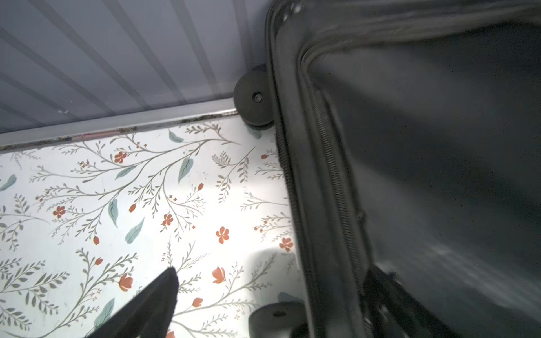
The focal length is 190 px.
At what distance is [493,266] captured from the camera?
122mm

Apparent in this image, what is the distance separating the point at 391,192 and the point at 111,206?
0.305 m

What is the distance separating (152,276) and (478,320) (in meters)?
0.278

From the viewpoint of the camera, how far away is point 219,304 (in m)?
0.202

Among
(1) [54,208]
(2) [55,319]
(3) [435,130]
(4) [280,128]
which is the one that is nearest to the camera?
(4) [280,128]

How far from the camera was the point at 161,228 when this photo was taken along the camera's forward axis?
22.7 cm

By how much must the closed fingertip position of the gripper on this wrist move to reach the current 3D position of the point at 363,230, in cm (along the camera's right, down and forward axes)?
(6.3, -1.2, 3.4)

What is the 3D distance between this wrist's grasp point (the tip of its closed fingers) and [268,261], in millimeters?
125

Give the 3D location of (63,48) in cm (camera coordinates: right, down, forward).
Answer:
(-21.8, -11.9, 19.9)

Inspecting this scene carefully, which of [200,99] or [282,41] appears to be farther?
[200,99]

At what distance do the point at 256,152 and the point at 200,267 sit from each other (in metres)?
0.142

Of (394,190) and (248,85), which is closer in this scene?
(394,190)

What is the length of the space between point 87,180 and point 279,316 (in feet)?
0.928

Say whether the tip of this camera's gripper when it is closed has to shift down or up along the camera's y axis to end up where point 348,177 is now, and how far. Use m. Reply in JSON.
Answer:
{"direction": "up", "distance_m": 0.046}

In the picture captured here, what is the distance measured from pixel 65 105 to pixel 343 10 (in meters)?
0.378

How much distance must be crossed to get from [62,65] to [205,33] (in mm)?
168

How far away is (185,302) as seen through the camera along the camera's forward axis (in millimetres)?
204

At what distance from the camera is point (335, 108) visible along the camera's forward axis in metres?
0.159

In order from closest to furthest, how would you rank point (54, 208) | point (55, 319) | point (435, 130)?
point (435, 130) → point (55, 319) → point (54, 208)

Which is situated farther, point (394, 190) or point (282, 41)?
point (282, 41)

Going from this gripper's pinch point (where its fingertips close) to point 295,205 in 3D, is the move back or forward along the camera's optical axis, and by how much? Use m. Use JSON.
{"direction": "forward", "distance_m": 0.019}

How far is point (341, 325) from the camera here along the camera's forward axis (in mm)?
103

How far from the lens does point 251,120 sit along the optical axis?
22.2 cm

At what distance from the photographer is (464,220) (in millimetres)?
131

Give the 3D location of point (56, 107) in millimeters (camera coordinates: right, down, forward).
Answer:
(-307, -83, 271)

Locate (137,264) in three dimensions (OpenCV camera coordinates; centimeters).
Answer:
(-15.2, 10.2, 21.7)

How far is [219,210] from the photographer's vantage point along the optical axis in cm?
22.9
